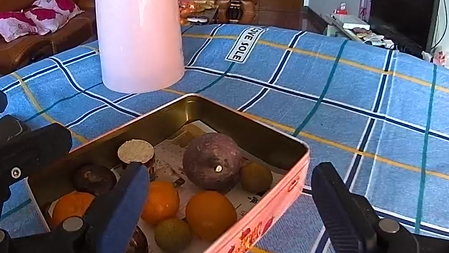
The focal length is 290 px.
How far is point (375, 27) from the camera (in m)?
1.916
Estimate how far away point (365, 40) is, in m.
1.756
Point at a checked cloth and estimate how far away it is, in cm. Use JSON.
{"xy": [436, 143], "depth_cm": 29.0}
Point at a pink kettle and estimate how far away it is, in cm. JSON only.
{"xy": [138, 21], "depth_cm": 37.4}
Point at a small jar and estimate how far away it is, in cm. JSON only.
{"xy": [137, 153], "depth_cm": 24.3}
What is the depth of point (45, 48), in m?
1.837
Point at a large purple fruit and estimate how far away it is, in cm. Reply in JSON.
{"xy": [213, 162], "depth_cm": 22.4}
